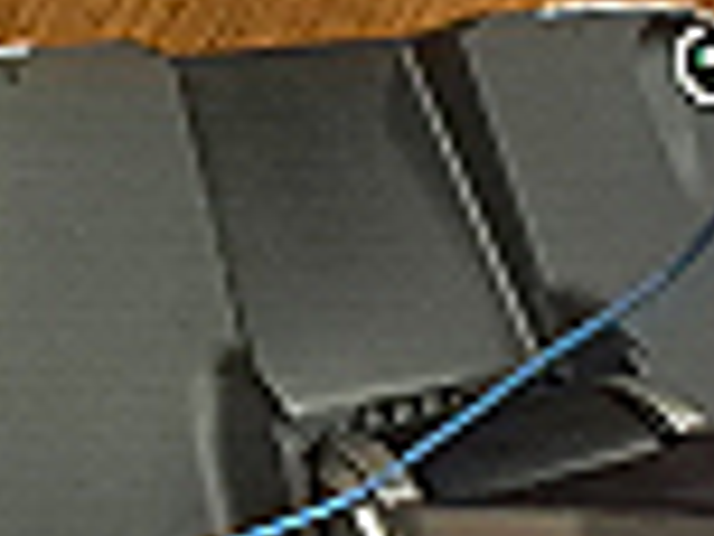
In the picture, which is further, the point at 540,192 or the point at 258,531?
the point at 540,192

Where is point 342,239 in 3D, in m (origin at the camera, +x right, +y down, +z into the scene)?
(-0.010, -0.017, 0.525)

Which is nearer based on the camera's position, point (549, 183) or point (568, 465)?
point (568, 465)

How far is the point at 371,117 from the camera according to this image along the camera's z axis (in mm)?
568

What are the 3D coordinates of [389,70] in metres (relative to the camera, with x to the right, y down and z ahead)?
(0.020, -0.135, 0.597)

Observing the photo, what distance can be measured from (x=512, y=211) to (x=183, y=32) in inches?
15.52

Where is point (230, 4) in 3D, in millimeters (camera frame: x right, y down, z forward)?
(-120, -246, 793)

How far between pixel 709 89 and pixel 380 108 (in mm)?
229

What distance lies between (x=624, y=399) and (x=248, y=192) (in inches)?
9.30

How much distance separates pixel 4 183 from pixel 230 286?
5.11 inches

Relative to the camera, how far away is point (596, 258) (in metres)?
0.560

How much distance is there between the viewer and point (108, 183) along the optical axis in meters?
0.440

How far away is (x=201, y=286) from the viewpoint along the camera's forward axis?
0.438 meters

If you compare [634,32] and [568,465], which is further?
[634,32]

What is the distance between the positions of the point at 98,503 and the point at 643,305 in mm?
343

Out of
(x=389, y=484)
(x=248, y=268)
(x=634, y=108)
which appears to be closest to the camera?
(x=389, y=484)

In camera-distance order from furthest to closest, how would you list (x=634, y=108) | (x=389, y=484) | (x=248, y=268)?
(x=634, y=108)
(x=248, y=268)
(x=389, y=484)

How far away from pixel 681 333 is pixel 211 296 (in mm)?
297

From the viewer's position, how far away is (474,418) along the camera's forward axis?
0.356 meters

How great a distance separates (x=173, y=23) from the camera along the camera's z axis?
78.4cm

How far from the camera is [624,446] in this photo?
0.382 meters

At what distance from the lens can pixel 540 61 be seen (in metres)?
0.593

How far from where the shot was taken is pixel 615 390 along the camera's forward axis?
0.416 m
